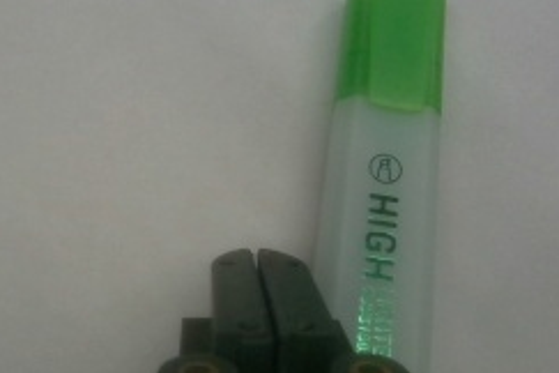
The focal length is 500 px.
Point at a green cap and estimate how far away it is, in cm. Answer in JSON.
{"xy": [389, 65], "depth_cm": 11.3}
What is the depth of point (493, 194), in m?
0.125
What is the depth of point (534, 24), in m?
0.137
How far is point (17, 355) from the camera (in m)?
0.117
